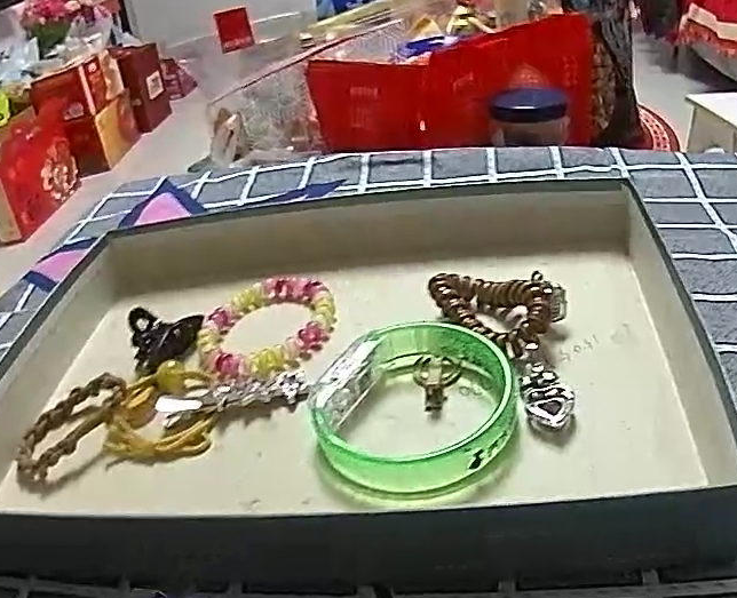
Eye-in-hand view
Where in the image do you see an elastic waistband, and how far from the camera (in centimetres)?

I don't see an elastic waistband.

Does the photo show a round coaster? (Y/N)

N

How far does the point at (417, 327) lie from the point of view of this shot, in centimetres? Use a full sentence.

The estimated depth of the point at (417, 327) from the camera is 27.4cm.

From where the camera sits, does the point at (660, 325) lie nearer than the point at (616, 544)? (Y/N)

N

